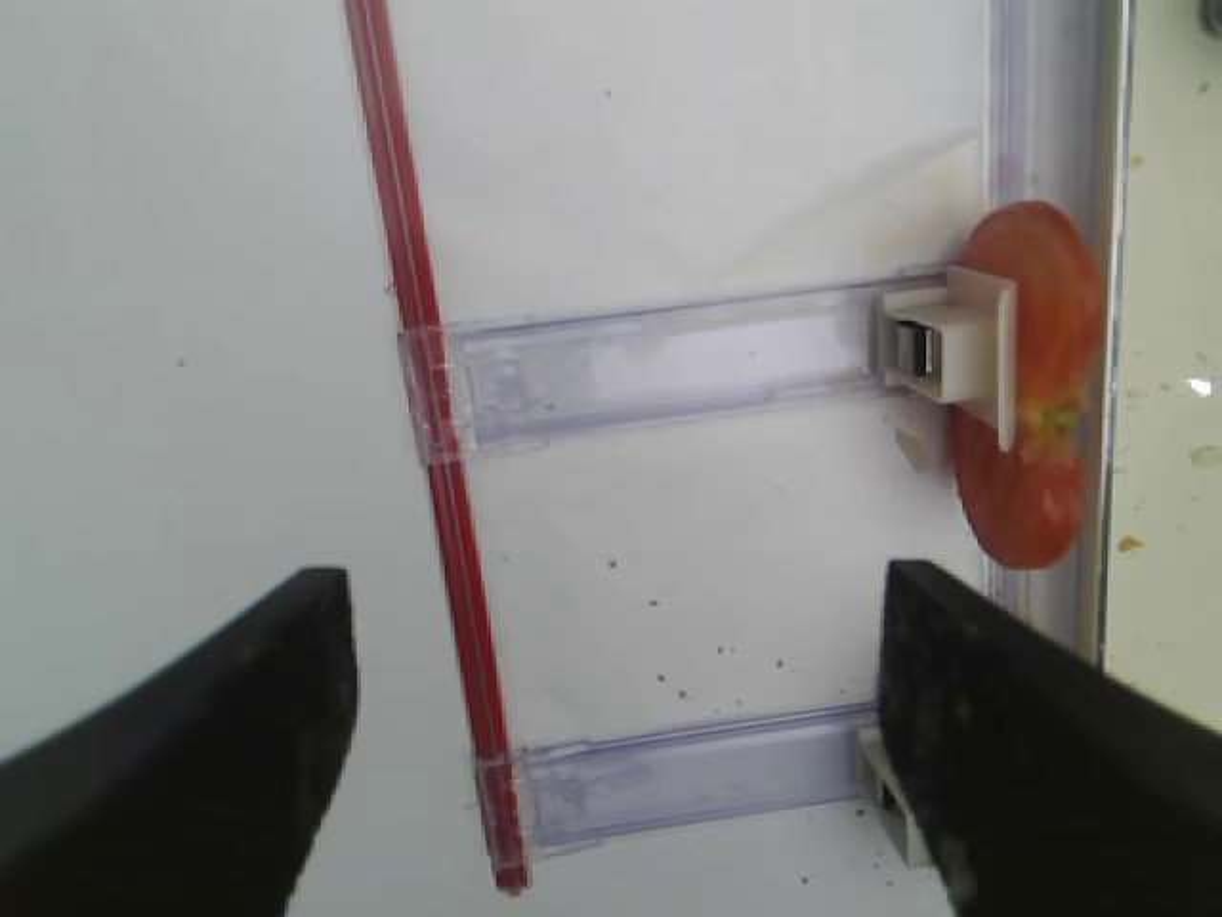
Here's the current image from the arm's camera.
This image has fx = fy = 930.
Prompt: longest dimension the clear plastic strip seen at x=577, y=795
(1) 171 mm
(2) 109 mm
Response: 2

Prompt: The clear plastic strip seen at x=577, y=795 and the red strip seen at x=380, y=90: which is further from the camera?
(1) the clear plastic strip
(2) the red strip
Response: 1

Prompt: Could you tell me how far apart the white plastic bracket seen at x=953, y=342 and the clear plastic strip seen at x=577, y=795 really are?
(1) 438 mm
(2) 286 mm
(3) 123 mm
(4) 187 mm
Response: 4

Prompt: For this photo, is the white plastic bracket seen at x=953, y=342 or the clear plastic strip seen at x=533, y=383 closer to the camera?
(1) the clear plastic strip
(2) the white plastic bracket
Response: 2

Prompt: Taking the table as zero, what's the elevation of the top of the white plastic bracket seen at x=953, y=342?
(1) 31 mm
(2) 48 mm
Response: 2

